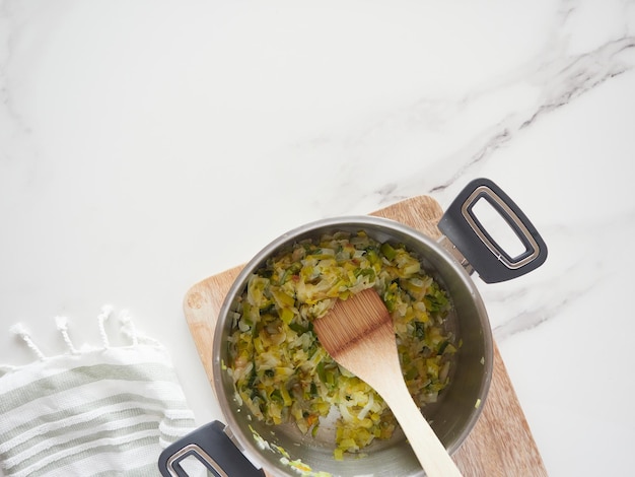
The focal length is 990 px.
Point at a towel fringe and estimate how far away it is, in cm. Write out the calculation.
Pixel: (100, 324)
Edge pixels: (103, 348), (104, 304)
Apparent size = sqrt((104 - 103)^2 + (348 - 304)^2) = 44 px
Actual size: about 3.9 cm
Depth = focal length * actual size / apparent size = 990 * 3.9 / 44 = 87.8 cm
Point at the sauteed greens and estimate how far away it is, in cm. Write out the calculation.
Pixel: (298, 353)
Edge pixels: (231, 376), (446, 294)
Apparent size = sqrt((446 - 231)^2 + (376 - 294)^2) = 230 px
Actual size: about 19.4 cm
Depth = focal length * actual size / apparent size = 990 * 19.4 / 230 = 83.5 cm
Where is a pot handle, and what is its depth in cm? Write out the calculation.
Pixel: (483, 240)
Edge pixels: (455, 198), (528, 271)
Apparent size = sqrt((528 - 455)^2 + (271 - 198)^2) = 103 px
Actual size: about 8.2 cm
Depth = focal length * actual size / apparent size = 990 * 8.2 / 103 = 78.8 cm
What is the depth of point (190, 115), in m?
0.907
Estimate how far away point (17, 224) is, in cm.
90.4
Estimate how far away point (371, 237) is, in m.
0.841
